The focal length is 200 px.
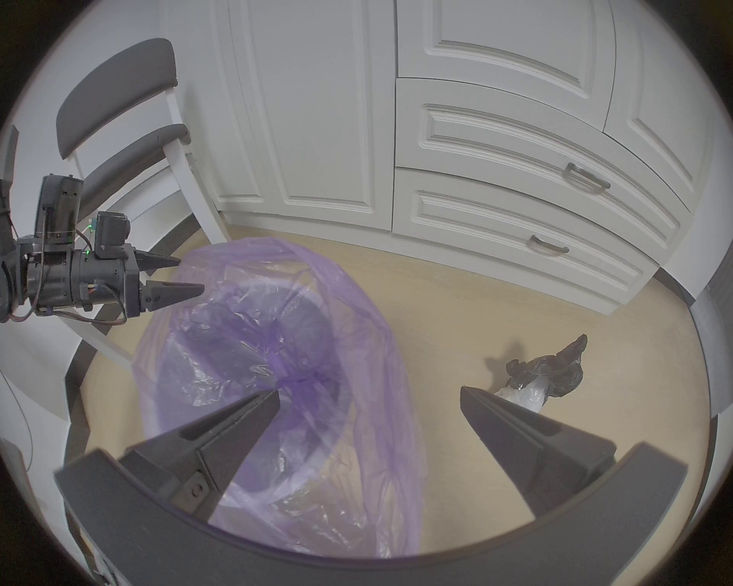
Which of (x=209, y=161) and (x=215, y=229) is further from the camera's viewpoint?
(x=209, y=161)

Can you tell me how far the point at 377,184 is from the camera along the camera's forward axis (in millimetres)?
437

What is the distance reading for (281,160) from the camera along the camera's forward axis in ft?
1.503

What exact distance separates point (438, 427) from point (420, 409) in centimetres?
4.8

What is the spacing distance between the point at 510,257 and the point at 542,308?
0.610 feet

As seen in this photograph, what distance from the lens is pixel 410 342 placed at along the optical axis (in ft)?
1.380

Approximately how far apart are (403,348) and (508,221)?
0.377m

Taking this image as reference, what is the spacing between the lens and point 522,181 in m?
0.294

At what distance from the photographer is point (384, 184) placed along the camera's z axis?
42.9 centimetres

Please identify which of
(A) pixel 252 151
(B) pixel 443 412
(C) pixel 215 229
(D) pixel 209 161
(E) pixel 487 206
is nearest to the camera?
(C) pixel 215 229

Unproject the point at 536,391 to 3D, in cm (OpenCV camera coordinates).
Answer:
(29.3, 16.8, 25.2)

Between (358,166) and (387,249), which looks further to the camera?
(387,249)

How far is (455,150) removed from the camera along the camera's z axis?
12.30 inches

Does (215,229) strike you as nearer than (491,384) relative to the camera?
Yes

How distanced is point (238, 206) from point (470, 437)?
3.308 ft

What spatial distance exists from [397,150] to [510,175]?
0.770ft

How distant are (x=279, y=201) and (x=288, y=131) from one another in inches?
9.36

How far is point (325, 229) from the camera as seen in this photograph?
0.624m

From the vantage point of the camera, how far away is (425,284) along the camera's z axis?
0.518 m

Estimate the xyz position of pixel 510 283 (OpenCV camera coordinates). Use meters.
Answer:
(0.425, -0.031, 0.504)

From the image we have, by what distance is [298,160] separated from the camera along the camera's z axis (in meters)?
0.446

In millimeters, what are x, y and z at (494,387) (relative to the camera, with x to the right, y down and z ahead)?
(265, 193, 342)

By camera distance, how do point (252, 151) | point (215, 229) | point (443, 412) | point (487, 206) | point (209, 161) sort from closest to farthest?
point (215, 229)
point (443, 412)
point (487, 206)
point (252, 151)
point (209, 161)
